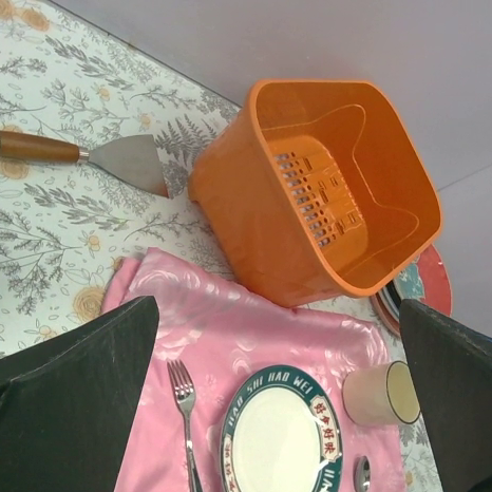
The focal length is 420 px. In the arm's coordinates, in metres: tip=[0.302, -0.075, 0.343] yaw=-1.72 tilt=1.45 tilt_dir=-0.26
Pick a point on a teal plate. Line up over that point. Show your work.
Teal plate: at (281, 435)
Going straight down, the gripper lands at: (25, 412)
Error right in the picture ≈ 0.290 m
Error up in the picture ≈ 0.009 m (as if seen from straight overhead; perspective puts the point's pixel below the landing spot)
Picture right, in the arm's axes = (cos(yaw), sin(yaw)) = (cos(-1.72), sin(-1.72)) = (-0.149, -0.989)
Picture up, in the arm's axes = (-sin(yaw), cos(yaw)) = (0.989, -0.149)
Move = error right * picture right + error up * picture up = 0.290 * (-0.149, -0.989) + 0.009 * (0.989, -0.149) = (-0.034, -0.288) m
Goal = tip + move = (0.302, -0.075) + (-0.034, -0.288) = (0.268, -0.363) m
Distance to move = sqrt((-0.034)^2 + (-0.288)^2) = 0.290 m
Lined up before the move (within 0.02 m)? 0.290 >= 0.02, so no
